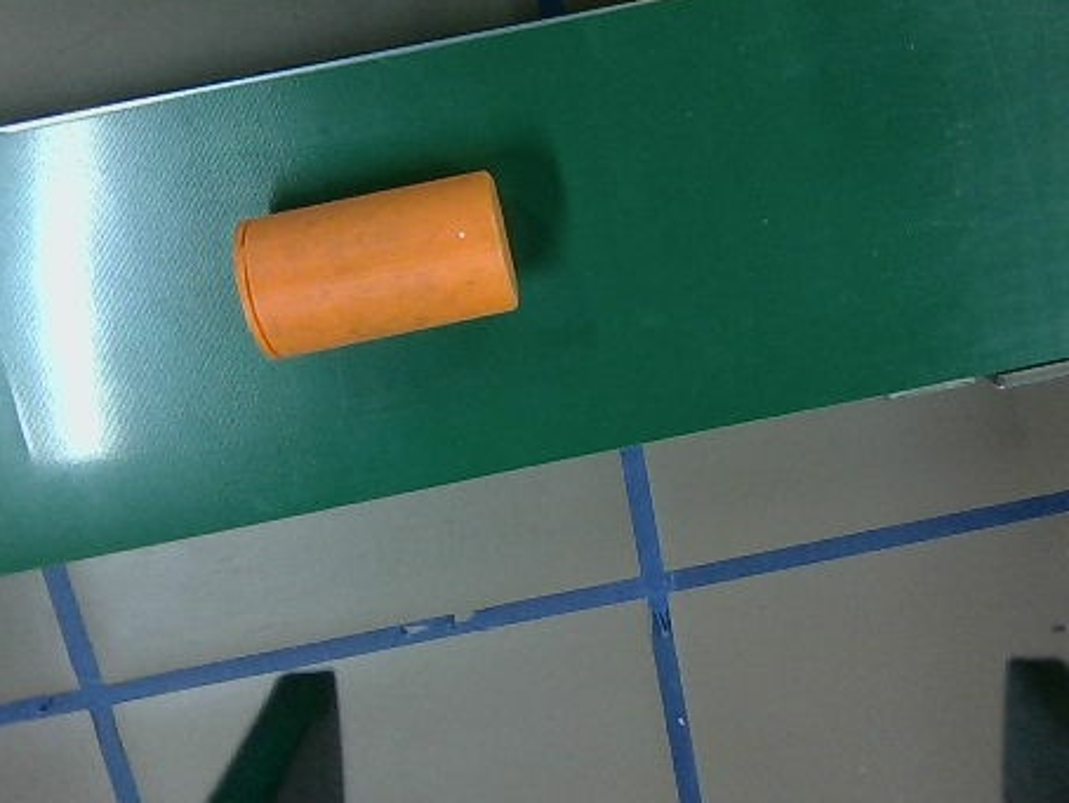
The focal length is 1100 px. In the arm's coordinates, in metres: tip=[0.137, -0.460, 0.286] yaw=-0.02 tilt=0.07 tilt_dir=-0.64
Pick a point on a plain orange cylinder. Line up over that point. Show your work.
Plain orange cylinder: pixel (399, 260)
Where the gripper would land: (582, 366)
Error right in the picture ≈ -0.057 m
Error up in the picture ≈ 0.043 m
Picture right, in the arm's axes = (cos(yaw), sin(yaw)) = (cos(-0.02), sin(-0.02)) = (1.000, -0.020)
Picture up, in the arm's axes = (-sin(yaw), cos(yaw)) = (0.020, 1.000)
Move = error right · picture right + error up · picture up = -0.057 · (1.000, -0.020) + 0.043 · (0.020, 1.000) = (-0.056, 0.044) m
Goal = tip + move = (0.137, -0.460) + (-0.056, 0.044) = (0.081, -0.416) m
Length of the move = √((-0.056)² + 0.044²) = 0.071 m
Lined up already (within 0.02 m)? 0.071 ≥ 0.02, so no
